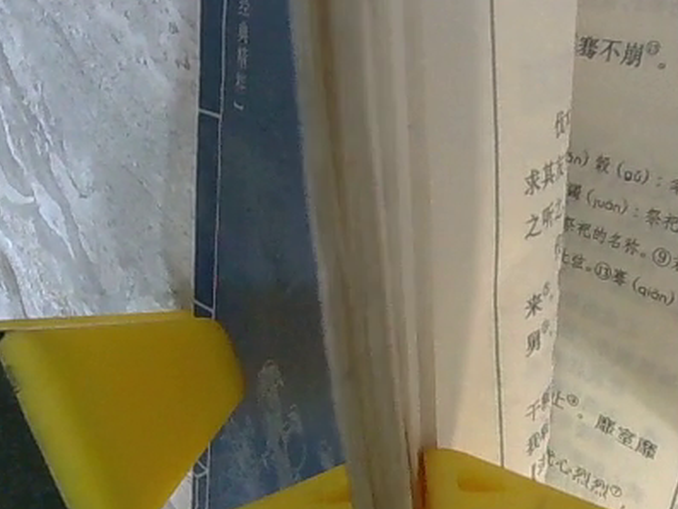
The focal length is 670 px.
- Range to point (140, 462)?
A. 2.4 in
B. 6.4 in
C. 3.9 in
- C
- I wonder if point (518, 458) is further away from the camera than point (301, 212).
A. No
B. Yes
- A
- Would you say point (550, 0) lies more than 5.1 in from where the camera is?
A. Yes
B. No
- B
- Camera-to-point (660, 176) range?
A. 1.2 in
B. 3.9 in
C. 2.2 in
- B
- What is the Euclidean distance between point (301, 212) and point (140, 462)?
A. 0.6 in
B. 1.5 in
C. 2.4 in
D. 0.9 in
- C
